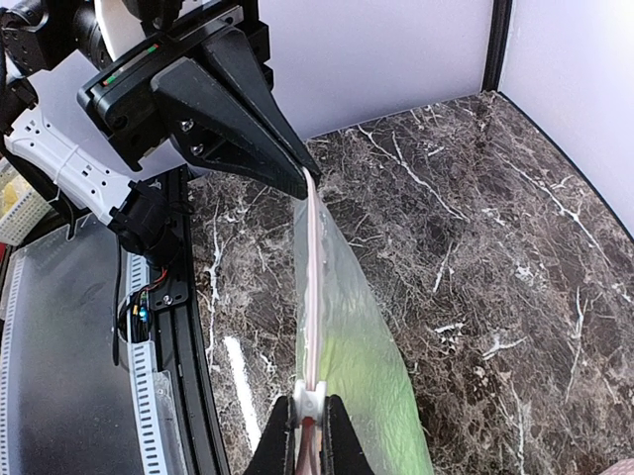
The surface at (x=373, y=142) vs the surface at (x=444, y=296): how much deeper into the scene is the first (cm)? Answer in JSON. -> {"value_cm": 17.7}
Which of the surface at (x=571, y=428) and the surface at (x=581, y=332) is at the front, depth-wise? Answer in JSON. -> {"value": "surface at (x=571, y=428)"}
Give me the depth of the surface at (x=567, y=322). [cm] Answer in JSON. -> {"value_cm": 36.2}
Compute the depth of the surface at (x=390, y=331) in camera coordinates. [cm] Answer in JSON. -> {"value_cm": 41.1}
What depth does the camera see the surface at (x=280, y=266) at (cm)? Answer in JSON. -> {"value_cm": 49.0}
